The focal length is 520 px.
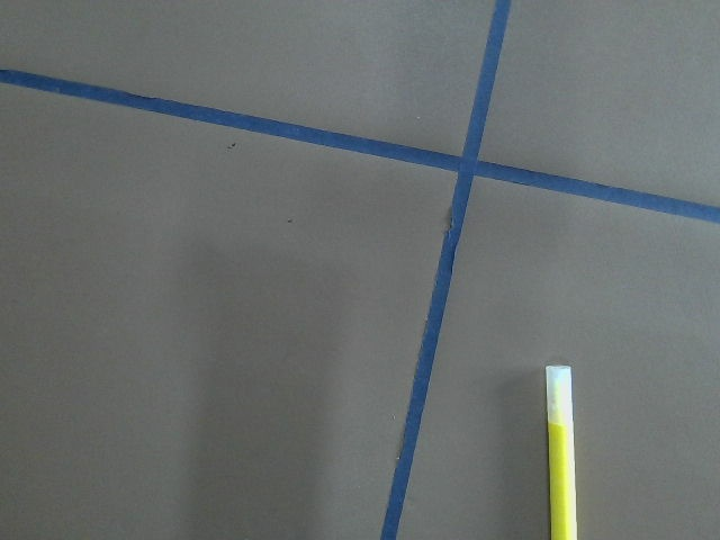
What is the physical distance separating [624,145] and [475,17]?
0.430ft

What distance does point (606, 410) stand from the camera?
13.46 inches

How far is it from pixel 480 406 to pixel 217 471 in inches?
7.21

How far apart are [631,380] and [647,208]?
0.114m

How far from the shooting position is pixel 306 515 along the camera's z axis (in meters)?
0.350

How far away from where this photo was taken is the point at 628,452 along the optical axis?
341 millimetres

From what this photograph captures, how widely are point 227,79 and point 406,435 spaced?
0.271 m

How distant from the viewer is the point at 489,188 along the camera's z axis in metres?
0.347

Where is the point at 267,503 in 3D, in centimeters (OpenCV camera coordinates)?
(-6.4, 15.9, 35.1)

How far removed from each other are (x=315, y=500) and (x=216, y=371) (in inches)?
4.30

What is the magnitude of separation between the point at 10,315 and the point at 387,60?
31.4 centimetres

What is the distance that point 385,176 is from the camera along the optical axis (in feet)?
1.149

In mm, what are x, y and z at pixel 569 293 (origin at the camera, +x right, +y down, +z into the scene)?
(138, 16, 344)

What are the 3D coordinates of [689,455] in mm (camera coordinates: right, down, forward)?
(215, 122, 339)

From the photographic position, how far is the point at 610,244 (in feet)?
1.126

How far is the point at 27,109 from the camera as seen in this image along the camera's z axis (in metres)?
0.362

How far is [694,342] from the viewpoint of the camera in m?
0.340

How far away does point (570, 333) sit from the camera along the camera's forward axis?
344 mm
